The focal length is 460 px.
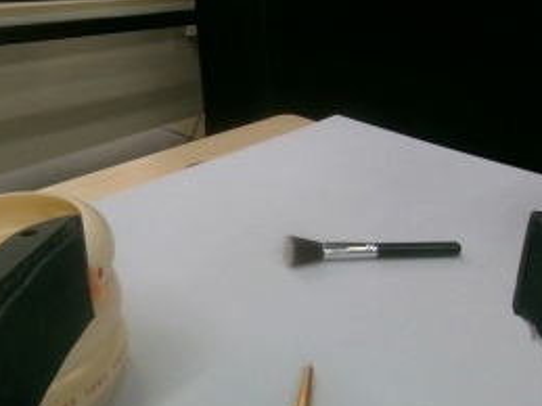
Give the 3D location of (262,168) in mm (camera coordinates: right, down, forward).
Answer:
(-10, -40, 528)

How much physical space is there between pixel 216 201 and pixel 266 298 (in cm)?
15.0

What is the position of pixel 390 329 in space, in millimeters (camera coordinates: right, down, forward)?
(80, 85, 309)

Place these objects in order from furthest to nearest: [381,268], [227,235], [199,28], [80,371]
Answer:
[199,28], [227,235], [381,268], [80,371]

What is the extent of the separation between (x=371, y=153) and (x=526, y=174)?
0.583 feet

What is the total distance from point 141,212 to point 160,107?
150.9 centimetres

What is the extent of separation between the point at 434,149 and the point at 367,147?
0.087 meters

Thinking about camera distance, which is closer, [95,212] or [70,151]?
[95,212]

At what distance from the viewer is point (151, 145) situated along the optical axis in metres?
2.175

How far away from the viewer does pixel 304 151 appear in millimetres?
578

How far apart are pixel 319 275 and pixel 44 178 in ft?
5.480

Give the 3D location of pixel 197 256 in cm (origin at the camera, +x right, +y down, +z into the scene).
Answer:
(-6.0, 4.4, 37.3)

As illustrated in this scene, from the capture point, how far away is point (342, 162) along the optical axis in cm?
55.1

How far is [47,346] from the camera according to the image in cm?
7.2

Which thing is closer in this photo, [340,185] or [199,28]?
[340,185]

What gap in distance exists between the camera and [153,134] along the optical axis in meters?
2.191

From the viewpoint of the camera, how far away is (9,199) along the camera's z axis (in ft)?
0.818

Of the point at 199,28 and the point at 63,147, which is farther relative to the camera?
the point at 63,147

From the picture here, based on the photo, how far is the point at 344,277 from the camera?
1.172 ft

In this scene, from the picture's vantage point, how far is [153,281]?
0.342 meters

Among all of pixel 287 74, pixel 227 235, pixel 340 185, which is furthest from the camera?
pixel 287 74

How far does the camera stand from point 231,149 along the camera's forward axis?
24.60 inches

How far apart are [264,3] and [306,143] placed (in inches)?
41.55
